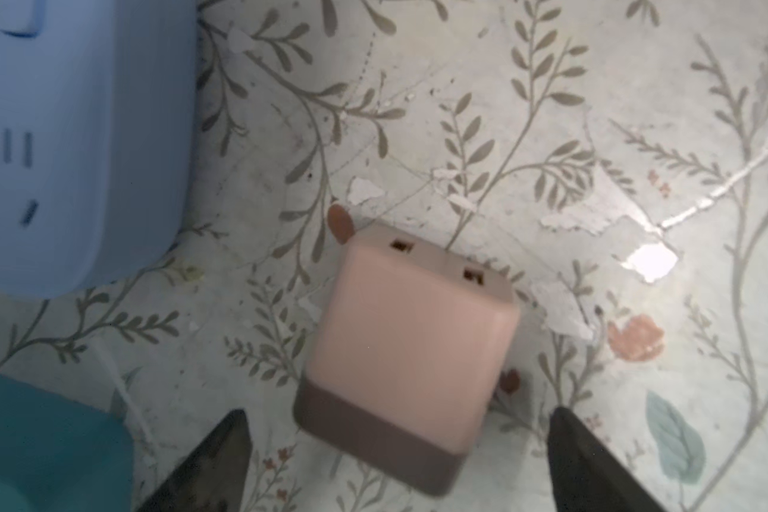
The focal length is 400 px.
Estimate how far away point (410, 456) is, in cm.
8.8
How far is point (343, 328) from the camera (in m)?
0.089
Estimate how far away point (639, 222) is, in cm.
9.6
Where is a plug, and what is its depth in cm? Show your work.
Position in the image: (409, 335)
Opposite edges: (319, 327), (493, 391)
Size in pixels = √((493 − 319)² + (391 − 327)²) = 185 px
Actual size ≈ 4.0 cm
Depth = focal length × actual size ÷ size in pixels = 400 × 4.0 ÷ 185 = 8.6 cm
